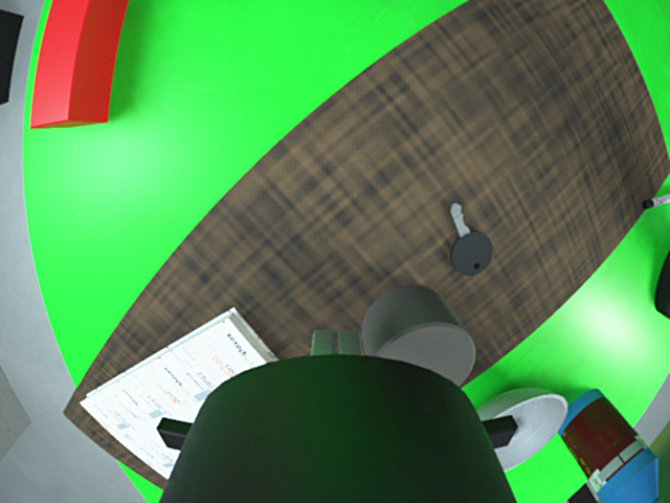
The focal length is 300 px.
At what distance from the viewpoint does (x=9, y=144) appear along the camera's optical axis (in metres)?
0.667

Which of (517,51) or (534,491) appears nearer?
(517,51)

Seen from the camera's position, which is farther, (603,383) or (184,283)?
(603,383)

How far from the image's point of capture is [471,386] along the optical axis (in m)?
0.194

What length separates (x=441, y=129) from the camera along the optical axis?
139mm

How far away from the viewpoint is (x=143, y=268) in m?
0.160

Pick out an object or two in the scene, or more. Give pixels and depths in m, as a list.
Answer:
- block (76, 63): 0.090 m
- bowl (530, 420): 0.200 m
- bottle (599, 440): 0.162 m
- cylinder (419, 332): 0.126 m
- book (175, 385): 0.172 m
- key (469, 246): 0.156 m

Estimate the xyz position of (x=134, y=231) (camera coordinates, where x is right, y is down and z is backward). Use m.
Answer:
(-0.119, -0.012, -0.152)

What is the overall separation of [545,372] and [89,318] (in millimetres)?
367

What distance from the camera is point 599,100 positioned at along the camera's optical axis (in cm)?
12.8

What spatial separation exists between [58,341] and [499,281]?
0.353 m

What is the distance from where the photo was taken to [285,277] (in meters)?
0.162

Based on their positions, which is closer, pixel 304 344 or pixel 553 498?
pixel 304 344

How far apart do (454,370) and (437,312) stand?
0.033m

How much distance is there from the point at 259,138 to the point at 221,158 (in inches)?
0.87

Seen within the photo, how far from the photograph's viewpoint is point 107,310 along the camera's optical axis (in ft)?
0.556

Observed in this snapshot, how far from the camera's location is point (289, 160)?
0.143 m

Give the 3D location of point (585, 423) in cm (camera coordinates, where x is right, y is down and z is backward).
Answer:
(24.3, 16.7, -18.7)
